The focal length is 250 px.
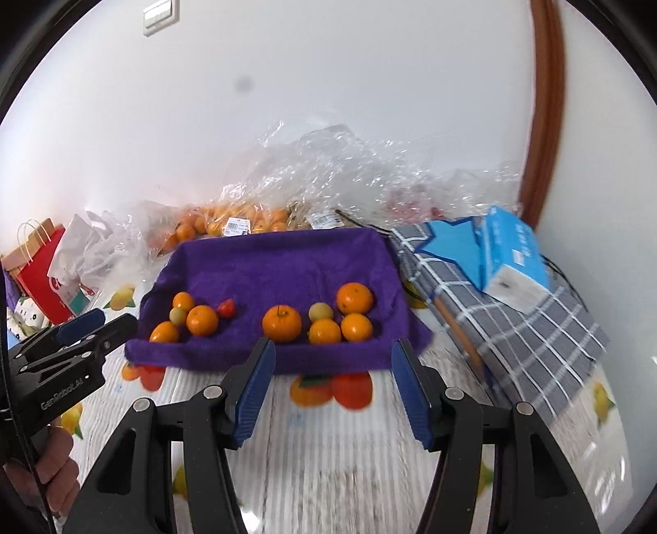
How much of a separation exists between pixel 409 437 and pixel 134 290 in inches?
18.46

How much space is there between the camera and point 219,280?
354 millimetres

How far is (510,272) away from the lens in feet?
0.805

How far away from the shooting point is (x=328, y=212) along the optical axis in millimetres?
411

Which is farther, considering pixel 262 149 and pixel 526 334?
pixel 262 149

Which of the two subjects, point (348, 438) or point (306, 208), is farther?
point (306, 208)

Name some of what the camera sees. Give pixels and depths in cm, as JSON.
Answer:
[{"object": "pale yellow-green fruit", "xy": [178, 315], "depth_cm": 26.8}, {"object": "purple towel", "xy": [279, 267], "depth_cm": 37.1}, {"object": "tablecloth", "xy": [329, 452], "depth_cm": 19.0}, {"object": "grey checked cloth", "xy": [513, 312], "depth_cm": 26.8}, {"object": "blue tissue pack", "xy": [513, 255], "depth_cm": 25.4}, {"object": "small red fruit", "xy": [227, 307], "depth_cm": 30.1}]

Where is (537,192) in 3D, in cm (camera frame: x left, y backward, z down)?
(-47.7, -42.1, -20.5)

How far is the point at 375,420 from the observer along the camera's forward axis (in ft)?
0.692

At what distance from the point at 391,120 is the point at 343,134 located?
0.097 m

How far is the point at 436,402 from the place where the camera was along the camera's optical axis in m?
0.071

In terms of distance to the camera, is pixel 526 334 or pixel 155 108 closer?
pixel 526 334

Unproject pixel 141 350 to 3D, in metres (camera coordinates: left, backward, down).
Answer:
(0.235, -0.234, 0.087)

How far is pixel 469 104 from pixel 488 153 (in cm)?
11.6

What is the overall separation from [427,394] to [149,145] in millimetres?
640

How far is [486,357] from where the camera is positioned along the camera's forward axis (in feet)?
0.690

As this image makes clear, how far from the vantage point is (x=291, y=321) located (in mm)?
260

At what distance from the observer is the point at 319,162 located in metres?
0.429
